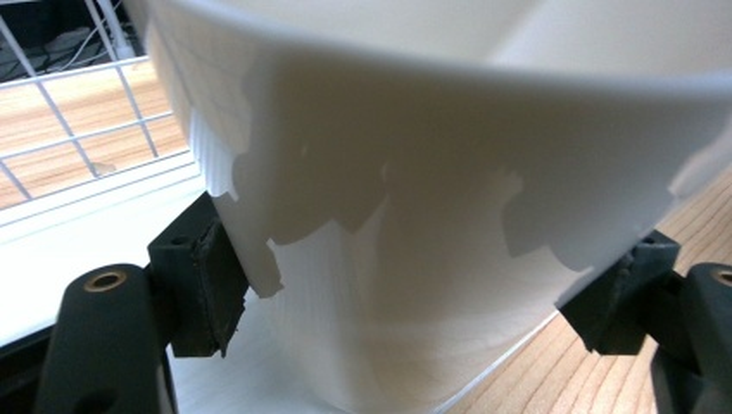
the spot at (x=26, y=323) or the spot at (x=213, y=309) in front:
the spot at (x=213, y=309)
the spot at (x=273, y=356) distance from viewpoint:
0.116 m
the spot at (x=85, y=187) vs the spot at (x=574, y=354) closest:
the spot at (x=574, y=354)
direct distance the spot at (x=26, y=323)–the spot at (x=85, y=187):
0.070 m
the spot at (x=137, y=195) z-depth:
0.170 m
